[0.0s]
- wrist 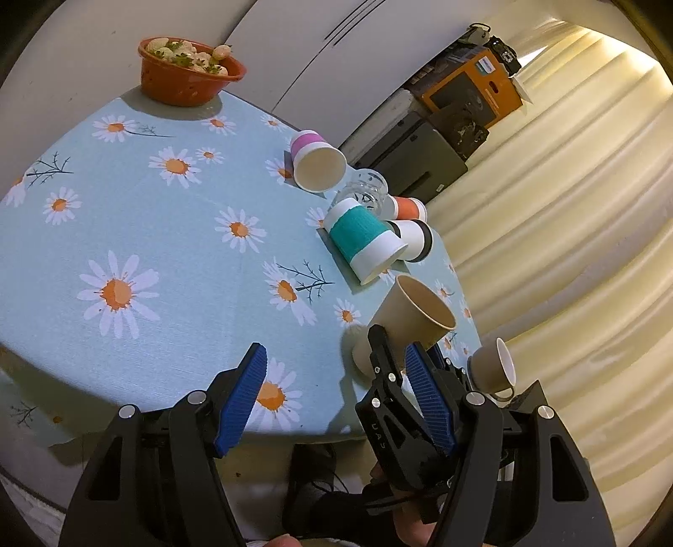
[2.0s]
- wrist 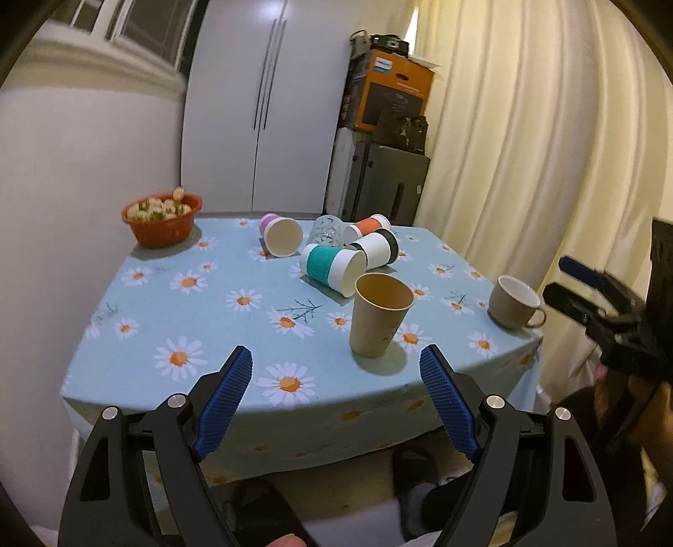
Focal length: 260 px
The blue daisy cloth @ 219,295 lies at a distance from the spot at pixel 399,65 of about 62 inches.
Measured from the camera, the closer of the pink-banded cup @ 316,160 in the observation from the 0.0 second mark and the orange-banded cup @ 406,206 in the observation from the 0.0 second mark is the pink-banded cup.
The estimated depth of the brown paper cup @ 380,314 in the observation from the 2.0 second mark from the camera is 10 inches.
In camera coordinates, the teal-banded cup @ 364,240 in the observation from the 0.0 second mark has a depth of 11 inches.
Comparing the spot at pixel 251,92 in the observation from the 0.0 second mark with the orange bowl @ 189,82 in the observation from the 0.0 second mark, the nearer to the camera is the orange bowl @ 189,82 in the observation from the 0.0 second mark.
